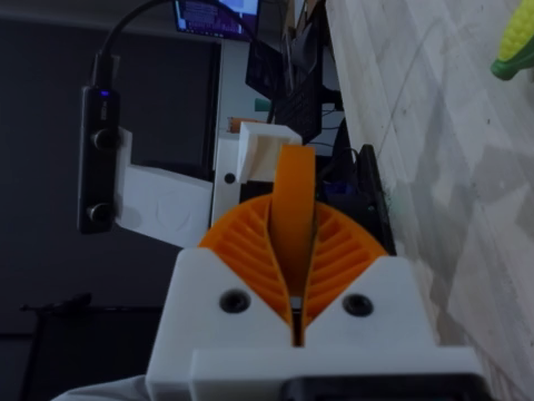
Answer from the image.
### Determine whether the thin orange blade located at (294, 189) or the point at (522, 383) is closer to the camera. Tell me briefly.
The thin orange blade located at (294, 189), I think.

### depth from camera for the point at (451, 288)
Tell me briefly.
Around 33.8 cm.

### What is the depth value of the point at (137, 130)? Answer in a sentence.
It's roughly 272.6 cm from the lens.

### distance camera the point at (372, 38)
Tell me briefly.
Roughly 55.0 cm.

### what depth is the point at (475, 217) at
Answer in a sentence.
The depth is 30.9 cm.

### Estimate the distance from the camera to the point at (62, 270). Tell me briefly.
Somewhere near 216.9 cm.

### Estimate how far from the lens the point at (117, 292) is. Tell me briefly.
Close to 217.9 cm.

